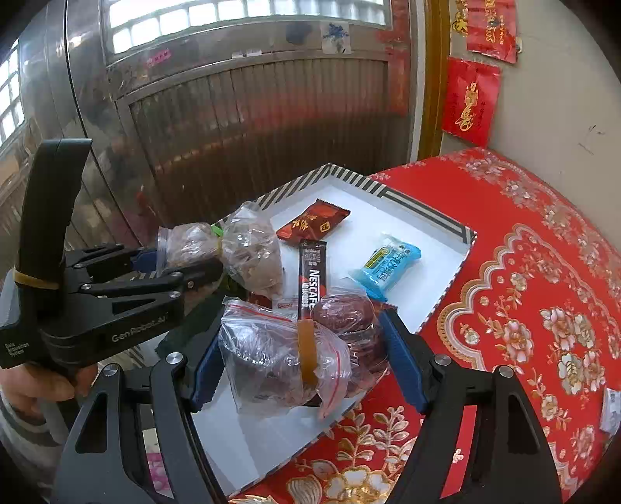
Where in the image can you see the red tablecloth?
[523, 216]

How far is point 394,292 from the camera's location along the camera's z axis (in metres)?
0.21

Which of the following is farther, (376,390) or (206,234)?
(206,234)

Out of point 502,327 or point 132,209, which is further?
point 132,209

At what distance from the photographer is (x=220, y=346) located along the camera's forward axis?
8.8 centimetres

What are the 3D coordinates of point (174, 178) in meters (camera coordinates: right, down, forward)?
(-0.268, -0.150, 0.409)

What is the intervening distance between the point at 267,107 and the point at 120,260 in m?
0.41

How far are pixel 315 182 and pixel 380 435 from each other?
308 millimetres

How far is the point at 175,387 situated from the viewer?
60 mm

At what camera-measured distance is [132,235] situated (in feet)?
1.36

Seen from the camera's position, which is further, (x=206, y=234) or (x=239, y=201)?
(x=239, y=201)

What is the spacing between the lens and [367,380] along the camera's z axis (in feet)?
0.33

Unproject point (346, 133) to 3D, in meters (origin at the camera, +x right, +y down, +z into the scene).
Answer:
(0.097, -0.304, 0.546)

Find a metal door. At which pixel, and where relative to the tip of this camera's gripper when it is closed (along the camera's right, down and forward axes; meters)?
(252, 128), offset (-0.113, -0.293, 0.303)

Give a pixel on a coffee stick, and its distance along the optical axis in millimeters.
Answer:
[311, 277], 198 millimeters

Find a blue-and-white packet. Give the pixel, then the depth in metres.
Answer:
(388, 264), 0.207 metres

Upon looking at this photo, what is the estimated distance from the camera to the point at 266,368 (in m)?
0.08

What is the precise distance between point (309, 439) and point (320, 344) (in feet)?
0.34

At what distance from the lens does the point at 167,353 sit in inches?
6.97

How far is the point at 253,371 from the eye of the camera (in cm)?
8.2

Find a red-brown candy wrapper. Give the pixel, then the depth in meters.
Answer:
(312, 225), 0.254 meters

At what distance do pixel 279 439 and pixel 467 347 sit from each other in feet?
0.57
